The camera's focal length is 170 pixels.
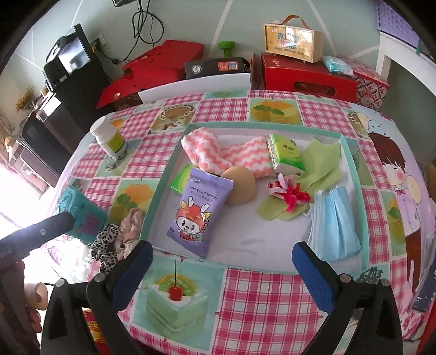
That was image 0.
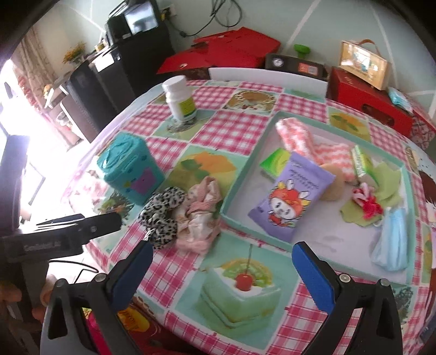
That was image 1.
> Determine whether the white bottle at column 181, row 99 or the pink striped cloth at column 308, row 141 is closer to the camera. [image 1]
The pink striped cloth.
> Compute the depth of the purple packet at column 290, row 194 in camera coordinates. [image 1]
About 0.180 meters.
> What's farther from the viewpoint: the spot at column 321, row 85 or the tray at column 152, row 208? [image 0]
The spot at column 321, row 85.
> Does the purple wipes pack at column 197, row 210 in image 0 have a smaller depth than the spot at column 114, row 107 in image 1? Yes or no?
Yes.
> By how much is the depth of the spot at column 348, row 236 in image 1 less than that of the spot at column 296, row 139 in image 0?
0.105 meters.
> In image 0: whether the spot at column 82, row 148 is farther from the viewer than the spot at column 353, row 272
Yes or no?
Yes.
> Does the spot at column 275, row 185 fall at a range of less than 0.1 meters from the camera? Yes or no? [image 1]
No.
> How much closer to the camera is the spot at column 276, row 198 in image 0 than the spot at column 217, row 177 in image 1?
0.034 meters.
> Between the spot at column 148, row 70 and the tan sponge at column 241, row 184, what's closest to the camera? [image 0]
The tan sponge at column 241, row 184.
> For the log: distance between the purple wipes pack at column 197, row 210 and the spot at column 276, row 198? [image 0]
About 0.104 meters.
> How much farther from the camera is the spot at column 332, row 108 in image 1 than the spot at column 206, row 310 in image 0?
0.143 meters.
